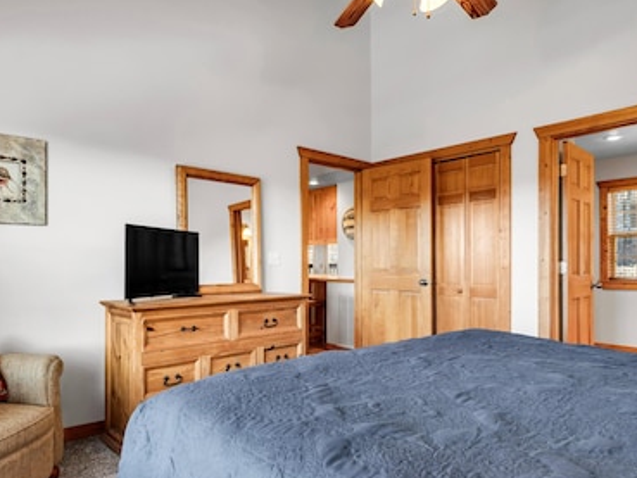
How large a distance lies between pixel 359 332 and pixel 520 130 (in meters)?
2.37

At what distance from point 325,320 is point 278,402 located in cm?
490

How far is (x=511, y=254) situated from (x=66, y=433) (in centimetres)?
344

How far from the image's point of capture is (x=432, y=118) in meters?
4.37

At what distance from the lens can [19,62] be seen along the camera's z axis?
9.15ft

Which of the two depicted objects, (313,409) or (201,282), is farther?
(201,282)

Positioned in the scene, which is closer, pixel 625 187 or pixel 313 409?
pixel 313 409

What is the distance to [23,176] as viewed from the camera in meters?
2.76

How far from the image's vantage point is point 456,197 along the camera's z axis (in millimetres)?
4434

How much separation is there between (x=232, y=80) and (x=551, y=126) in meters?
2.44

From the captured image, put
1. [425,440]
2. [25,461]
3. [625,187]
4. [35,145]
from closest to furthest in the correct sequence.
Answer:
[425,440], [25,461], [35,145], [625,187]

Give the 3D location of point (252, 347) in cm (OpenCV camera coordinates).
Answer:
(-45, 74, 318)

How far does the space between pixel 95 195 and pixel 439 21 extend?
3283 mm

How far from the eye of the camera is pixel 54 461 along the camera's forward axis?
2.25m

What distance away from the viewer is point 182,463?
1.13 metres

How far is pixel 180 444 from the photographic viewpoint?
3.80 ft

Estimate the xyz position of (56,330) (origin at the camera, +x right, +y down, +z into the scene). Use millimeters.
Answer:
(-1624, 568, 2855)

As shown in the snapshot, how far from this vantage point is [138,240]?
2891 mm

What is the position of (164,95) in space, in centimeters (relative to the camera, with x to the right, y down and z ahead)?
(-110, -102, 337)

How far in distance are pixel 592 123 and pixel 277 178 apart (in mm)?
2352

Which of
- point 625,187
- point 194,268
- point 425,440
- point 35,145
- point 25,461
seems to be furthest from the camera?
point 625,187

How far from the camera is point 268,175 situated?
156 inches

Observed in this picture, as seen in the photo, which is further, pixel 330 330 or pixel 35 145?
pixel 330 330
